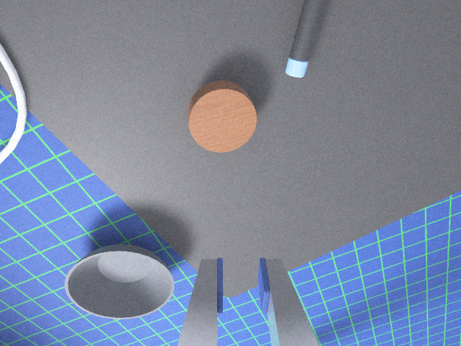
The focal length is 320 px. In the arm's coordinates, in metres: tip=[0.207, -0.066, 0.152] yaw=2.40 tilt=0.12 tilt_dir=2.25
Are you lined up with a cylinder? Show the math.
Cylinder: at (221, 117)
Going straight down, the gripper lands at: (210, 130)
Gap right in the picture: about 0.010 m
Gap up in the picture: about 0.012 m
Picture right, in the arm's axes = (cos(yaw), sin(yaw)) = (cos(2.40), sin(2.40)) = (-0.737, 0.675)
Picture up, in the arm's axes = (-sin(yaw), cos(yaw)) = (-0.675, -0.737)
Move = gap right * picture right + gap up * picture up = 0.010 * (-0.737, 0.675) + 0.012 * (-0.675, -0.737) = (-0.015, -0.002) m
New position = tip + move = (0.207, -0.066) + (-0.015, -0.002) = (0.192, -0.068) m
Length of the move = sqrt((-0.015)^2 + (-0.002)^2) = 0.015 m
Lined up (within 0.02 m)? 0.015 < 0.02, so yes
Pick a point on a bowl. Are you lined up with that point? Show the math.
Bowl: at (120, 282)
Going straight down, the gripper lands at: (210, 130)
Gap right in the picture: about -0.112 m
Gap up in the picture: about -0.205 m
Picture right, in the arm's axes = (cos(yaw), sin(yaw)) = (cos(2.40), sin(2.40)) = (-0.737, 0.675)
Picture up, in the arm's axes = (-sin(yaw), cos(yaw)) = (-0.675, -0.737)
Move = gap right * picture right + gap up * picture up = -0.112 * (-0.737, 0.675) + (-0.205) * (-0.675, -0.737) = (0.221, 0.075) m
New position = tip + move = (0.207, -0.066) + (0.221, 0.075) = (0.428, 0.009) m
Length of the move = sqrt(0.221^2 + 0.075^2) = 0.233 m
Lined up (within 0.02 m)? 0.233 >= 0.02, so no
